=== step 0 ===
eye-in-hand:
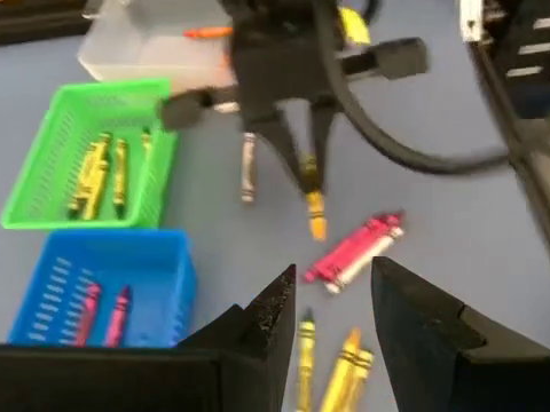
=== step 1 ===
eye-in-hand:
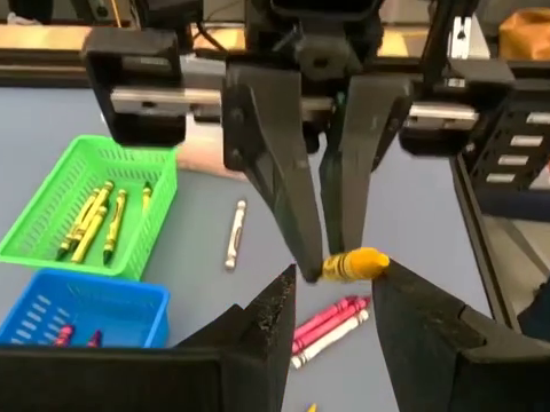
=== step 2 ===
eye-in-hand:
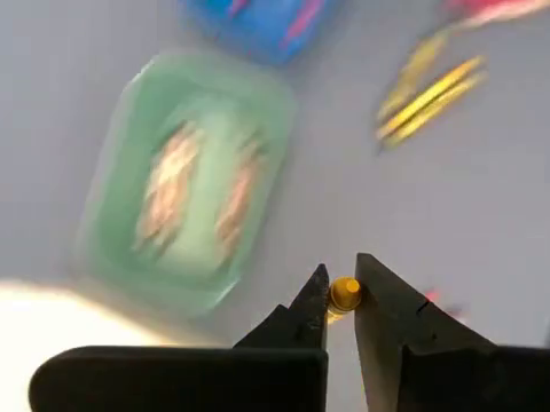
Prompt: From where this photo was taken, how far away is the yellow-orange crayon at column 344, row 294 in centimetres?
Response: about 8.8 cm

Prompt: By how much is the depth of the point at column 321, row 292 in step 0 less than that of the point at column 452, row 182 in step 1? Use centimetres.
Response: 12.2 cm

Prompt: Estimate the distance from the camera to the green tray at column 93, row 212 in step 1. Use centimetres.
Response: about 39.2 cm

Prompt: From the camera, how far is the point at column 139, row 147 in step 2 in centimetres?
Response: about 30.4 cm

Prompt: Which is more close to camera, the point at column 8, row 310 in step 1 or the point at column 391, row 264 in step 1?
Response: the point at column 391, row 264 in step 1

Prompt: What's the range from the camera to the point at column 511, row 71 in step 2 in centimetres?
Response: about 30.9 cm

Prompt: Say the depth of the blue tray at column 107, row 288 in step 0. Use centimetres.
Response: about 31.5 cm

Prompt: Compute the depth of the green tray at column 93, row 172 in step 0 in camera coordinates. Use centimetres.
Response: about 36.6 cm

